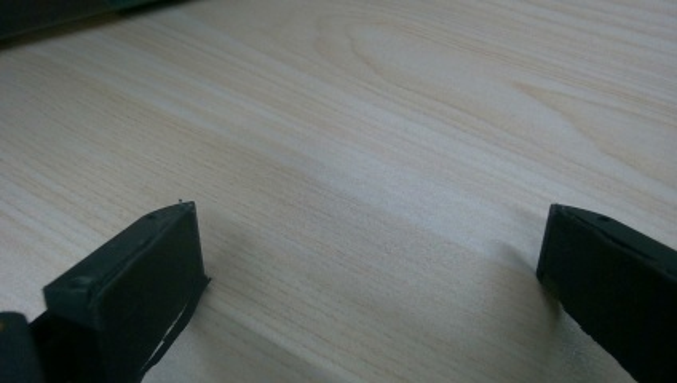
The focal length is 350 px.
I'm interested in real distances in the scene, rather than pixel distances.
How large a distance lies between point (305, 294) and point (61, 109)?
11.3cm

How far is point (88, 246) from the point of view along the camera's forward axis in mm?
101

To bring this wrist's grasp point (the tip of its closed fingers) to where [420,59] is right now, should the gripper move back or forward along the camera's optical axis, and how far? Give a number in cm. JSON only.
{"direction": "forward", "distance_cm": 2.3}

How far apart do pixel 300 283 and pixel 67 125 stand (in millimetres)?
102

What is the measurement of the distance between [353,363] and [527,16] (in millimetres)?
153

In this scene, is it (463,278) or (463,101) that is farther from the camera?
(463,101)

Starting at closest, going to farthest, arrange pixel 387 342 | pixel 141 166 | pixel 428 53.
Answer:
pixel 387 342 < pixel 141 166 < pixel 428 53

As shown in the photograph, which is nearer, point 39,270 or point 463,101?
point 39,270

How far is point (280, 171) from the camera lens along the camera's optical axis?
4.44 inches

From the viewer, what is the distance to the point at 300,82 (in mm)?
130

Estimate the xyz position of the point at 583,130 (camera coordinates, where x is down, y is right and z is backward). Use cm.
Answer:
(-2.1, 8.5, -11.9)

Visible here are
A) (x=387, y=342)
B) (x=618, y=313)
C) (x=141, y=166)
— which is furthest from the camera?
(x=141, y=166)

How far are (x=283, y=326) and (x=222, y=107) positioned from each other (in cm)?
7.9

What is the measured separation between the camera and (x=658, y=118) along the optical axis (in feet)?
0.398

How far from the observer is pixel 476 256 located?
9.9 centimetres

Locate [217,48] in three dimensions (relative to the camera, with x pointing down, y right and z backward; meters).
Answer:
(-0.058, -0.048, -0.139)

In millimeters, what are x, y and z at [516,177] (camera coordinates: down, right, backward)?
(-4, 57, -111)

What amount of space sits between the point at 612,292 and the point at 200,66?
14.4cm

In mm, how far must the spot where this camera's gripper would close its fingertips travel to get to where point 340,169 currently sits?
16

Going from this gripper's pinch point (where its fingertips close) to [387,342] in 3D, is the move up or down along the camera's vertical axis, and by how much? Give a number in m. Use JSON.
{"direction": "down", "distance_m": 0.032}

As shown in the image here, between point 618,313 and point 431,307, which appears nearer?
point 618,313

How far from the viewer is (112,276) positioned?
5.4 cm

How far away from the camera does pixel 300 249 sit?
3.96 inches

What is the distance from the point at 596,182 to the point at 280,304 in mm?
105

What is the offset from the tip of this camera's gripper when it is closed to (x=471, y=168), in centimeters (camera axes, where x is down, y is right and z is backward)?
(-1.4, 3.5, 0.0)

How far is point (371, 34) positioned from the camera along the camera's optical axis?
0.466ft

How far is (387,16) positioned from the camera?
0.483ft
